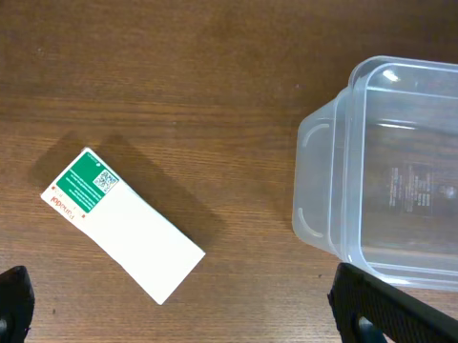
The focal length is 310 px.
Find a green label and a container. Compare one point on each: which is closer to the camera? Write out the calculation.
Green label: at (87, 181), depth ≈ 22.9 cm
Container: at (390, 211), depth ≈ 27.7 cm
Comparison: 22.9 < 27.7
Closer: green label
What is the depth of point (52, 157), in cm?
25.7
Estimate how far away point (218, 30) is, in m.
0.280
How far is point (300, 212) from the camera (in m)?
0.266
